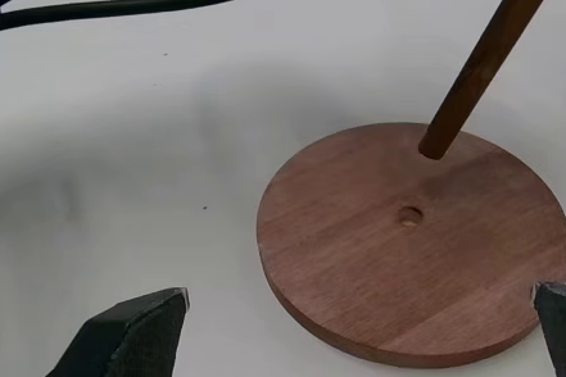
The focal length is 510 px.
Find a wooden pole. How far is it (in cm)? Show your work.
Pixel: (485, 67)
Edges: (480, 40), (506, 56)
Apparent size = √((506 - 480)² + (56 - 40)²) = 31 px
Real size ≈ 1.1 cm
Distance = focal length · real size / apparent size = 510 · 1.1 / 31 = 18.1 cm
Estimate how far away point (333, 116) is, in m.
0.301
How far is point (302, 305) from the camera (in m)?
0.205
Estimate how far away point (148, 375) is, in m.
0.081
